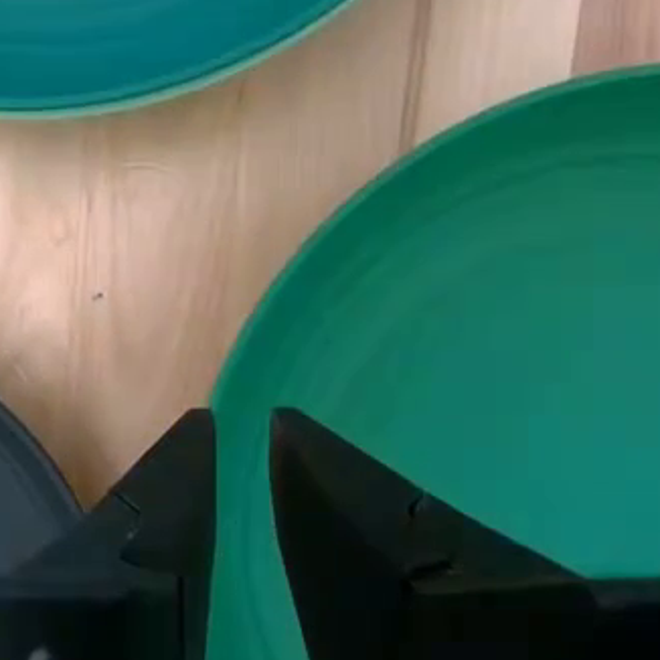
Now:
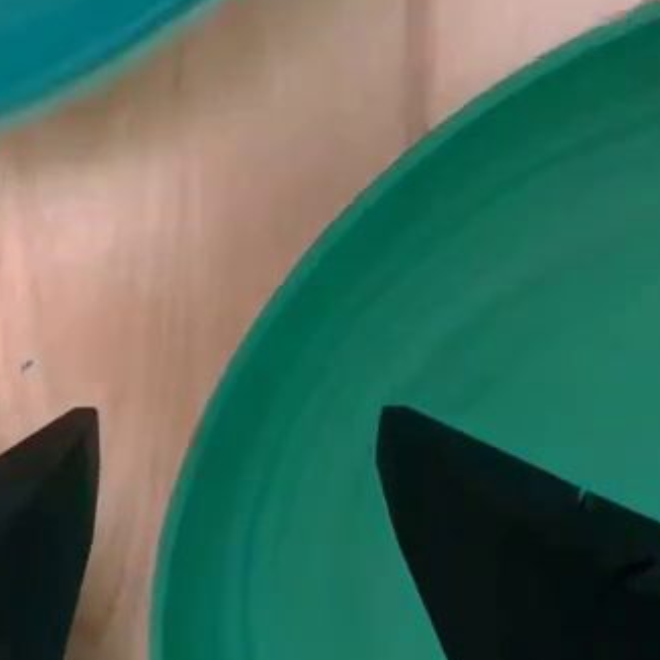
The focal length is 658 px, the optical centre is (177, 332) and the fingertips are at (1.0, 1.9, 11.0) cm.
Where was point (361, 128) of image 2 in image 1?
[369, 141]
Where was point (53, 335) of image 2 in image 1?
[121, 275]
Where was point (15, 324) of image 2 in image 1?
[92, 265]
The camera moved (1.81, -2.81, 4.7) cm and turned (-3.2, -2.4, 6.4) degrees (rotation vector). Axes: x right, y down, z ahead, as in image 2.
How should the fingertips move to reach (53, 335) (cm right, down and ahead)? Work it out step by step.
Match in image 1: (121, 275)
Lens distortion: small
Corrected for the turn = (121, 275) rotated by (3.2, 2.4, -6.4) degrees = (140, 243)
Parallax in y = 243 − 335 = -92 px
Pixels from centre = 243 − 332 = -89 px
Depth = (focal length × move down − pixels from centre × move ahead) ÷ parallax = (658 × (-2.81) − (-89) × 4.7) ÷ (-92) = (-1848.98 − (-418.3)) ÷ (-92) = -1430.68 ÷ (-92) = 15.6 cm
Right of the camera = (x − centre x) × depth ÷ focal length = (53 − 177) × 15.6 ÷ 658 = -2.9 cm
Down from the camera = (y − centre y) × depth ÷ focal length = (335 − 332) × 15.6 ÷ 658 = 0.1 cm
Offset = (right, down, depth) − fingertips = (-2.9, 0.1, 15.6) − (1.0, 1.9, 11.0) = (-3.9, -1.8, 4.6) cm
Between the fingers? no
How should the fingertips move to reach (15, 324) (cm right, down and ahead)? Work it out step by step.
Match in image 1: (92, 265)
Lens distortion: small
Corrected for the turn = (92, 265) rotated by (3.2, 2.4, -6.4) degrees = (110, 237)
Parallax in x = 110 − 15 = 95 px
Pixels from centre = 110 − 177 = -67 px
Depth = (focal length × move right − pixels from centre × move ahead) ÷ parallax = (658 × 1.81 − (-67) × 4.7) ÷ 95 = (1190.98 − (-314.9)) ÷ 95 = 1505.88 ÷ 95 = 15.9 cm
Right of the camera = (x − centre x) × depth ÷ focal length = (15 − 177) × 15.9 ÷ 658 = -3.9 cm
Down from the camera = (y − centre y) × depth ÷ focal length = (324 − 332) × 15.9 ÷ 658 = -0.2 cm
Offset = (right, down, depth) − fingertips = (-3.9, -0.2, 15.9) − (1.0, 1.9, 11.0) = (-4.9, -2.1, 4.9) cm
Between the fingers? no
